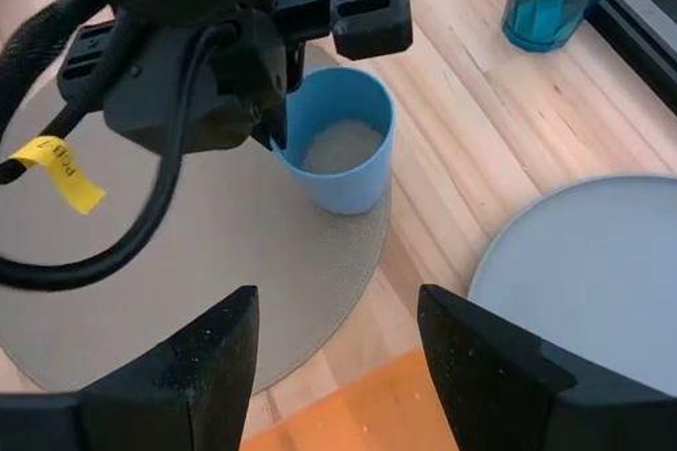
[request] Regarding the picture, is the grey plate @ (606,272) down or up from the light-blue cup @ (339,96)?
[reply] down
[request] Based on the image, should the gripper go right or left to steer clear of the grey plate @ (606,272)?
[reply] left
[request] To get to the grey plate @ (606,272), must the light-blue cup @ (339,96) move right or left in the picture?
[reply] right
